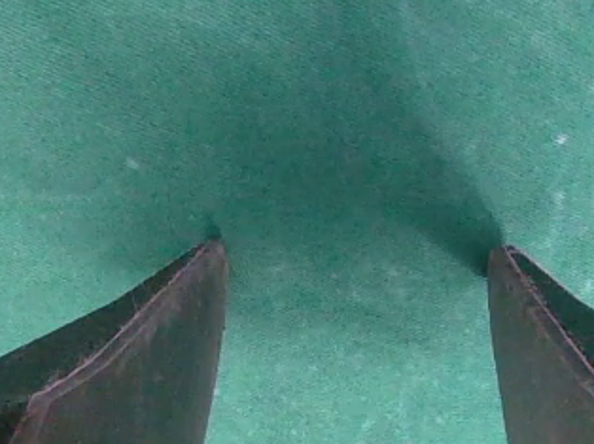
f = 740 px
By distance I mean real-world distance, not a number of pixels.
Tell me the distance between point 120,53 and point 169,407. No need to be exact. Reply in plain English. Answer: Measured point to point, point 120,53 and point 169,407 are 66 millimeters apart.
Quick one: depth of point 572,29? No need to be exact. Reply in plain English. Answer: The distance from the camera to point 572,29 is 131 millimeters.
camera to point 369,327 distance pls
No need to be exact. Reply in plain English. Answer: Seen from the camera, point 369,327 lies at a depth of 166 millimeters.
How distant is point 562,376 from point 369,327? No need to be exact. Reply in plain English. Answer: distance from point 369,327 to point 562,376 is roughly 83 millimeters
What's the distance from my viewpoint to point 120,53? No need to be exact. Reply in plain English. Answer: The z-distance from the camera to point 120,53 is 142 millimeters.
